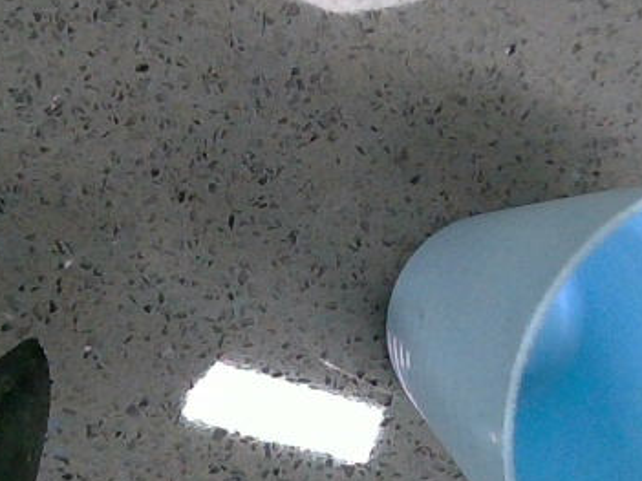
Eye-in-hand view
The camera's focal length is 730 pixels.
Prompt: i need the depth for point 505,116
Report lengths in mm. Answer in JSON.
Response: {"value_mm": 199}

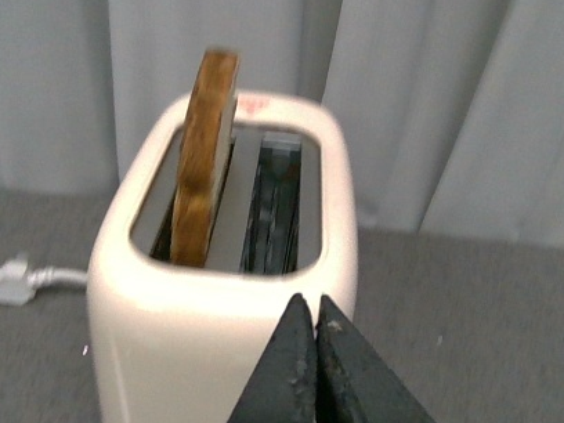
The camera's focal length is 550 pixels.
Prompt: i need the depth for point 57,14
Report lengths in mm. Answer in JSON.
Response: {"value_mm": 452}

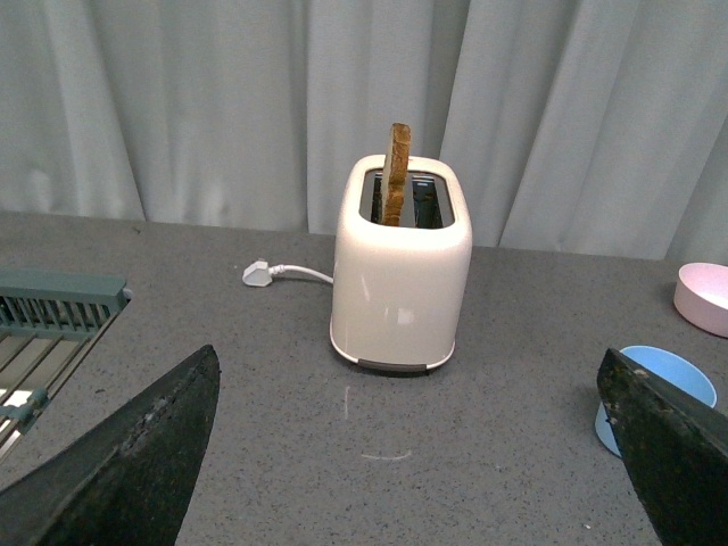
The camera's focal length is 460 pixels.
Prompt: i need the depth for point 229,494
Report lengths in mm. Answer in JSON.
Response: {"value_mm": 367}

